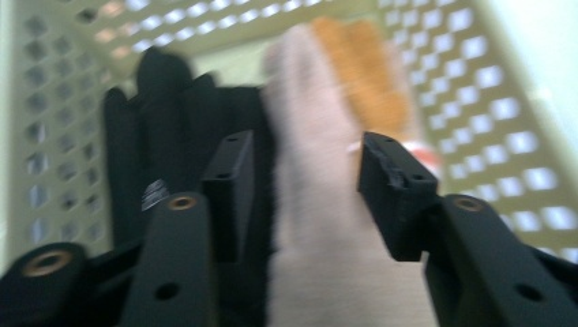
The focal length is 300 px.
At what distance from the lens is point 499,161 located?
128mm

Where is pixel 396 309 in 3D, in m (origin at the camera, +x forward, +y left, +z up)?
(0.123, -0.044, -0.061)

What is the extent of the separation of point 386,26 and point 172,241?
0.634ft

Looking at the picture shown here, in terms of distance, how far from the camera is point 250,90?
0.184 meters

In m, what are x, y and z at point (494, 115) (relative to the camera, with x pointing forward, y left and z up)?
(0.125, -0.087, 0.021)

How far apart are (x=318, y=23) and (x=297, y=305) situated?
0.161 meters

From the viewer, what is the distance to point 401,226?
0.079 m

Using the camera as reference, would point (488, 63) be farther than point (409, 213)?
Yes

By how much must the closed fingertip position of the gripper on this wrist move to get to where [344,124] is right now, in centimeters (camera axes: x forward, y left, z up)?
(4.0, -2.3, 1.5)

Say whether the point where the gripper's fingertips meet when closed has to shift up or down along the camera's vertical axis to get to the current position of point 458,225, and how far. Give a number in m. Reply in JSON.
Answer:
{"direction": "down", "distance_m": 0.018}

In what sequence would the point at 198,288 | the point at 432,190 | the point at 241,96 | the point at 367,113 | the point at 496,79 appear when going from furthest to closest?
the point at 241,96 → the point at 367,113 → the point at 496,79 → the point at 432,190 → the point at 198,288

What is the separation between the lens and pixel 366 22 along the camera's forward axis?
18.4cm

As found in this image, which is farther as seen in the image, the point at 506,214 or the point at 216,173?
the point at 506,214

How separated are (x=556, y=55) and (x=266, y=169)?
21.0cm

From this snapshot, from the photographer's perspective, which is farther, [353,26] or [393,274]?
[353,26]

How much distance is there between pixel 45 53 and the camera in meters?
0.152

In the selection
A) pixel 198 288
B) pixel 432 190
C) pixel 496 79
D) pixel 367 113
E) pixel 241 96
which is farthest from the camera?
pixel 241 96

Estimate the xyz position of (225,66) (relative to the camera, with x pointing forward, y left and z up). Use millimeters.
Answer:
(207, 44, 68)

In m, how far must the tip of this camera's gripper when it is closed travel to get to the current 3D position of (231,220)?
0.038

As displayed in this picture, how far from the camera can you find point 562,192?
10.4 centimetres

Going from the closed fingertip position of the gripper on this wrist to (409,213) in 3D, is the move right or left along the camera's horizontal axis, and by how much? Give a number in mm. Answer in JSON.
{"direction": "right", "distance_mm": 27}

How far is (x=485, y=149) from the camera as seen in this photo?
134mm

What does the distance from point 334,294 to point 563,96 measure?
0.197 meters

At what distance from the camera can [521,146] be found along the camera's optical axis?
11.6cm

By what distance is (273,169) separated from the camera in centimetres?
16.7

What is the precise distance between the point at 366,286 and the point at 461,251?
7.5cm

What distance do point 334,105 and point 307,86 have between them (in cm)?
1.9
